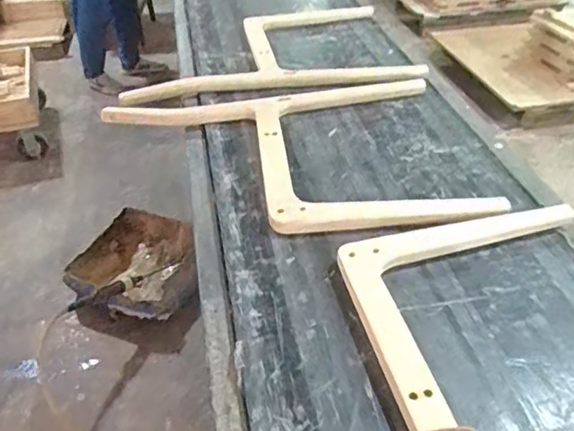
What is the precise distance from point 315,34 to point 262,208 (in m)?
0.92

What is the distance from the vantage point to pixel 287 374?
76.3 cm

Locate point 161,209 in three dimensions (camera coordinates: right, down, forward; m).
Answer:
(-0.504, -0.024, 2.246)

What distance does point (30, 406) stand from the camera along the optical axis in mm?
1453

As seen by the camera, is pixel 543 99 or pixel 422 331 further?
pixel 543 99

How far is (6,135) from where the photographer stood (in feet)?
7.68

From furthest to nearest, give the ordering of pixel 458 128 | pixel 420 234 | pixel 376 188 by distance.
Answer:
pixel 458 128 > pixel 376 188 > pixel 420 234

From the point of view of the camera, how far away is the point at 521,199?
1078 millimetres

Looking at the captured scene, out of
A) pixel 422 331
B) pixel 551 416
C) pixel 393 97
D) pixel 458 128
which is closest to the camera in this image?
pixel 551 416

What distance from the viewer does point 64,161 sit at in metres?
2.50

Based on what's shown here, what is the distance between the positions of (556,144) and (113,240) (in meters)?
1.95

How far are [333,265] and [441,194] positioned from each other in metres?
0.30

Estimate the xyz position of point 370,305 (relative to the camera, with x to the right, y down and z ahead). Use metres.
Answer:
(0.126, 0.136, 0.846)

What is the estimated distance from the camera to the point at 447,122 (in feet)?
4.14

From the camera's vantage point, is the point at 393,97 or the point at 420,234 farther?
the point at 393,97

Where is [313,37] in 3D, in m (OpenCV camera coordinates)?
(0.083, -0.552, 1.738)

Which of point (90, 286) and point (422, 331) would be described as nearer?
point (422, 331)

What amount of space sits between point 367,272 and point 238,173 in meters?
0.39

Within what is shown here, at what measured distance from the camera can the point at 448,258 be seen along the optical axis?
932mm

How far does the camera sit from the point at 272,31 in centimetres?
176.7

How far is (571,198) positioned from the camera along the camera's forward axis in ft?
7.13

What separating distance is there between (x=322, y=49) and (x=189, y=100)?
0.46m

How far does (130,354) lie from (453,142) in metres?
1.10
